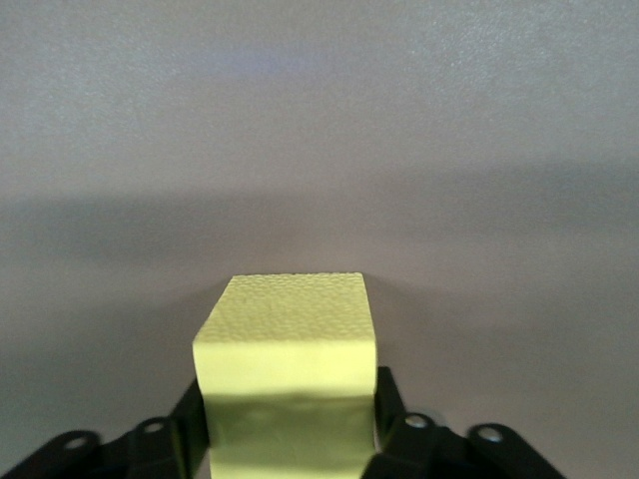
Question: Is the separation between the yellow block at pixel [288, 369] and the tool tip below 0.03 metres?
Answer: nope

